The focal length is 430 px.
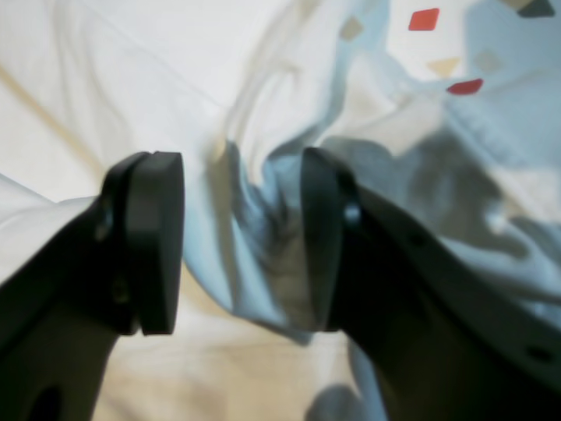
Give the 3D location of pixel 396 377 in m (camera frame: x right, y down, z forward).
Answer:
(0.021, 0.030, 0.082)

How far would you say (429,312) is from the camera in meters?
0.069

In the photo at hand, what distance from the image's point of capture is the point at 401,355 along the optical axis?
0.079 metres

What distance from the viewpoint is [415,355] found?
0.075m

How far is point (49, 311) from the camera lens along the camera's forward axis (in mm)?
64

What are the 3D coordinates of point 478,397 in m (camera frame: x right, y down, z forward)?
(0.026, 0.025, 0.062)

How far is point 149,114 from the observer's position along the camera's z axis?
0.186m

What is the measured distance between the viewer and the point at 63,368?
0.071m

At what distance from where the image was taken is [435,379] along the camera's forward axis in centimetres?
7.0

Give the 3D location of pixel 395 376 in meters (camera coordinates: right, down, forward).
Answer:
(0.021, 0.030, 0.082)

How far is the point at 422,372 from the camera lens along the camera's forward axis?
73 mm

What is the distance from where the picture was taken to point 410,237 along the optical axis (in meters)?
0.080

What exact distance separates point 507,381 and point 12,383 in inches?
2.57
